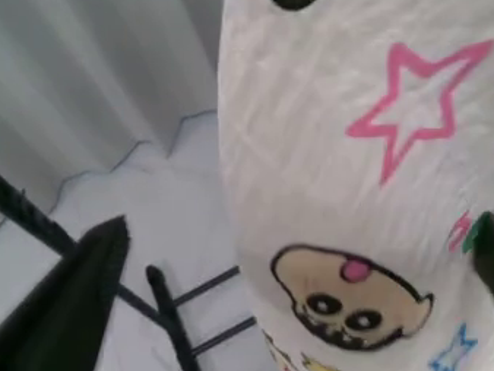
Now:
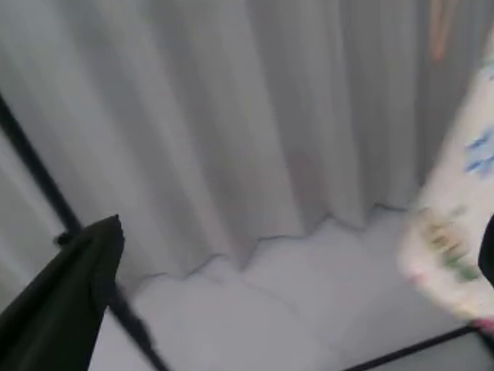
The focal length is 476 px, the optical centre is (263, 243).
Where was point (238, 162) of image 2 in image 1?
[140, 35]
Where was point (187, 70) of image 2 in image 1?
out of view
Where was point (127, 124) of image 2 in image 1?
out of view
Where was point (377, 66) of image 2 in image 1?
out of view
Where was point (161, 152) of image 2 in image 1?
[47, 33]
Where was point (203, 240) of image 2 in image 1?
[121, 129]
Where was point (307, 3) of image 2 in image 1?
out of view
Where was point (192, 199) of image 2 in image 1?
[97, 85]
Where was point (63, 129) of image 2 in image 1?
out of view
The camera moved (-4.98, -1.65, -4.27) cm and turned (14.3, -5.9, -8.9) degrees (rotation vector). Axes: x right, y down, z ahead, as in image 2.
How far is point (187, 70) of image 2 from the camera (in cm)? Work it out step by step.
Match in image 1: out of view, so can't triangulate
Depth by eye ~ 113.6 cm
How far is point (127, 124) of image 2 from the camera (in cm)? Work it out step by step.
Match in image 1: out of view, so can't triangulate
Depth by eye ~ 119.2 cm
